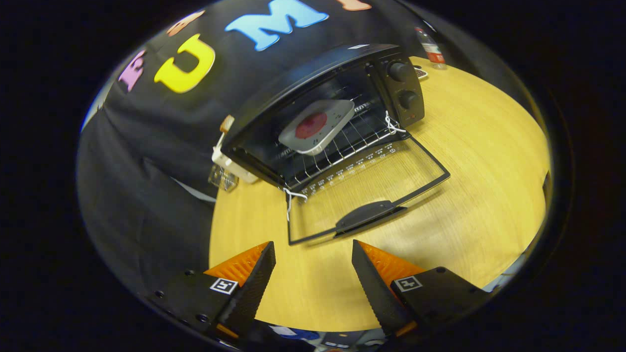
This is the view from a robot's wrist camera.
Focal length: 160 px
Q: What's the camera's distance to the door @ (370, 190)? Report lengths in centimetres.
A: 26.5 centimetres
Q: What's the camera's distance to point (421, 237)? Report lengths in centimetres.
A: 16.6 centimetres
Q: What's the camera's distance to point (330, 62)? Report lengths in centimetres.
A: 18.1 centimetres
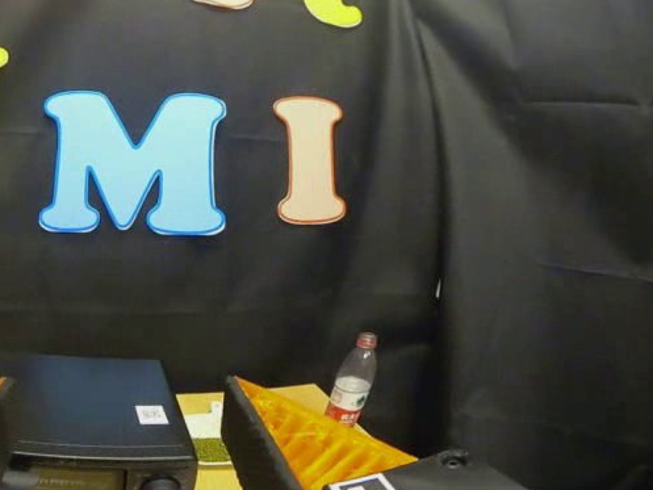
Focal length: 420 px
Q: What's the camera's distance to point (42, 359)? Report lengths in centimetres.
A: 40.6 centimetres
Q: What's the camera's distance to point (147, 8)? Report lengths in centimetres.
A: 65.2 centimetres
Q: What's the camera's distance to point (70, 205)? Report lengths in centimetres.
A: 61.9 centimetres
